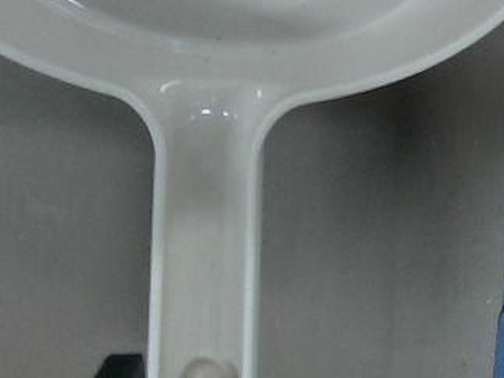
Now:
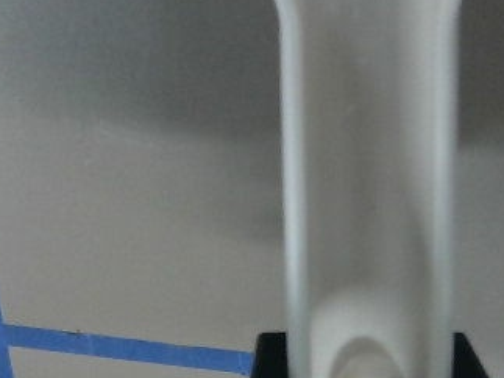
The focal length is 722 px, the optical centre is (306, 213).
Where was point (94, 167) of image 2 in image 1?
[27, 241]
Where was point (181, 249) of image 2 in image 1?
[99, 307]
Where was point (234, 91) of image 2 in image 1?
[144, 175]
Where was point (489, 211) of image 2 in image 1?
[342, 262]
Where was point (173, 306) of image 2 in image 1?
[91, 359]
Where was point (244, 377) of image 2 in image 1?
out of view
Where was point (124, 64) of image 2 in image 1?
[56, 156]
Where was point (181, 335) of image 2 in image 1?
out of view
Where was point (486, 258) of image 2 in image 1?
[343, 300]
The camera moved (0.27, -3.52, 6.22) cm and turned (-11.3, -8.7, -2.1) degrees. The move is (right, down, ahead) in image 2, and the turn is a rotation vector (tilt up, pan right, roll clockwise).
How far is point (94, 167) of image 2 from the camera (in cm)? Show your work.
Match in image 1: (27, 241)
Lens distortion: small
Without the rotation = (27, 241) rotated by (11.3, 8.7, 2.1) degrees = (146, 91)
Disparity in y = 91 - 167 = -76 px
Pixels from centre = 91 - 213 = -122 px
Depth = (focal length × move down - pixels from centre × move ahead) / disparity = (722 × (-3.52) - (-122) × 6.22) / (-76) = (-2541.44 - (-758.84)) / (-76) = -1782.6 / (-76) = 23.5 cm
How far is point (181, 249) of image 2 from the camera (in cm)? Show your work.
Match in image 1: (99, 307)
Lens distortion: small
Without the rotation = (99, 307) rotated by (11.3, 8.7, 2.1) degrees = (214, 158)
Disparity in y = 158 - 249 = -91 px
Pixels from centre = 158 - 213 = -55 px
Depth = (focal length × move down - pixels from centre × move ahead) / disparity = (722 × (-3.52) - (-55) × 6.22) / (-91) = (-2541.44 - (-342.1)) / (-91) = -2199.34 / (-91) = 24.2 cm
